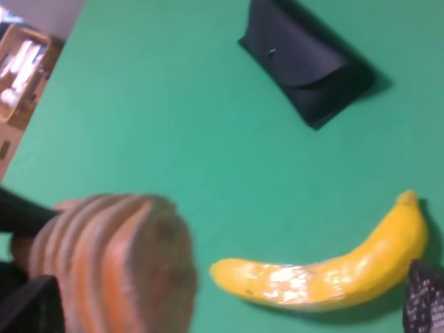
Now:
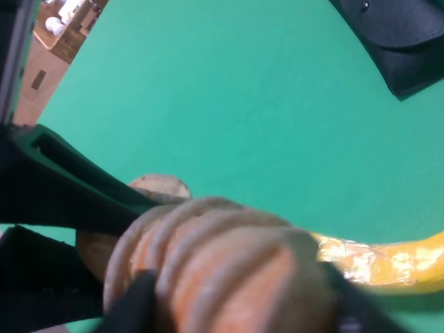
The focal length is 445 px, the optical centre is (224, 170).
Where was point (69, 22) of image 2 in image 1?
[23, 92]
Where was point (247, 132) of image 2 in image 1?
[191, 177]
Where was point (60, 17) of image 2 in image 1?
[14, 89]
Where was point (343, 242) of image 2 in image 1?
[282, 266]
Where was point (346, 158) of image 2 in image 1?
[278, 188]
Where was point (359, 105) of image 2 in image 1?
[283, 139]
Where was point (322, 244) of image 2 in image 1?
[264, 273]
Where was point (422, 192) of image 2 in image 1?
[345, 210]
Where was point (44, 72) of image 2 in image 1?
[9, 142]
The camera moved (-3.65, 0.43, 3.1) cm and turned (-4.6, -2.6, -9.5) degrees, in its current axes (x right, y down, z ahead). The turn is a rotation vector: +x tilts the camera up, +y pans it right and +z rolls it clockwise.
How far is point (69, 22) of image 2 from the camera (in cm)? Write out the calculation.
Same point in image 1: (23, 92)
Lens distortion: small
With the camera's turn undone = (23, 92) rotated by (4.6, 2.6, 9.5) degrees = (61, 26)
Parallax in x = 61 - 69 = -8 px, too small to triangulate
Depth by eye ≈ 144.8 cm
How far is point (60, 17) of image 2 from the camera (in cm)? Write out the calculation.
Same point in image 1: (14, 89)
Lens distortion: small
With the camera's turn undone = (14, 89) rotated by (4.6, 2.6, 9.5) degrees = (53, 21)
Parallax in x = 53 - 60 = -7 px, too small to triangulate
Depth by eye ≈ 171.3 cm
